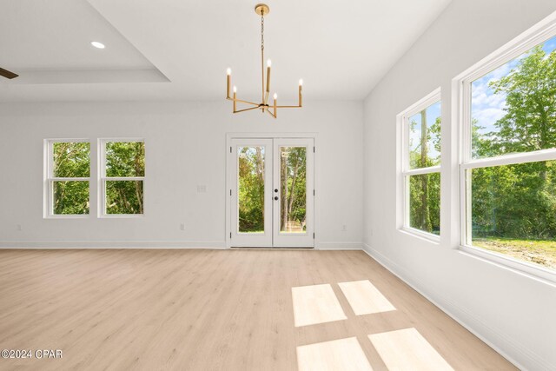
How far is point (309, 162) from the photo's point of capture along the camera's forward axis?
515 cm

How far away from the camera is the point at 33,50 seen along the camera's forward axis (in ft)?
12.2

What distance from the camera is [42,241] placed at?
525 cm

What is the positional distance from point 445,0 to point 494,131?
127cm

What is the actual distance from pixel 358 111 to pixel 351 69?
4.65 ft

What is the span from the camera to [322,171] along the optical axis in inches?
203

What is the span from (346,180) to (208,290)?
3190mm

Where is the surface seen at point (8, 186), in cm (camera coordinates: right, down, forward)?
(-517, 2, 529)

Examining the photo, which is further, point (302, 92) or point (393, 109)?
point (302, 92)

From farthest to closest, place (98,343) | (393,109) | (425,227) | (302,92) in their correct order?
(302,92)
(393,109)
(425,227)
(98,343)

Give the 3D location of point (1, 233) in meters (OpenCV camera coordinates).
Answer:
(-5.29, 0.91, 5.27)

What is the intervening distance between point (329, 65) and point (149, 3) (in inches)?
87.3

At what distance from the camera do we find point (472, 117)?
7.72 ft

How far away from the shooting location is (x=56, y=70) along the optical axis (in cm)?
437

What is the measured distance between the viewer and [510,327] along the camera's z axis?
5.91ft

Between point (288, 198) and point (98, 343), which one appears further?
point (288, 198)

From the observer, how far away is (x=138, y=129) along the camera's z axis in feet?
17.3

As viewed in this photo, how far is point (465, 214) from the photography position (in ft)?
7.91

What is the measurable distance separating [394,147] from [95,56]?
14.3 feet

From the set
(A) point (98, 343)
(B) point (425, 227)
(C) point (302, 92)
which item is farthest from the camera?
(C) point (302, 92)

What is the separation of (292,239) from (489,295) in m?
3.42

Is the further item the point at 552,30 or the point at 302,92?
the point at 302,92

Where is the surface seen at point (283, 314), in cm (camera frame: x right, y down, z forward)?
(5, 113, 242)
